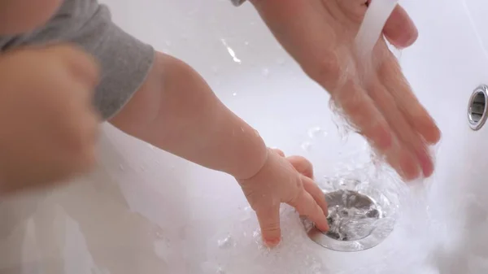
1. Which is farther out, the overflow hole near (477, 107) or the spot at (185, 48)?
the spot at (185, 48)
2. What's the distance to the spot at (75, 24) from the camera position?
48.2 cm
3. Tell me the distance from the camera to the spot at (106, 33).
50.7 cm
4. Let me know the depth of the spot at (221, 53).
73.5 cm
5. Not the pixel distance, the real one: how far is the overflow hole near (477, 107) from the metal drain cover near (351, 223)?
12.7 cm
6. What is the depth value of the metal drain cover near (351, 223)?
62.6 cm
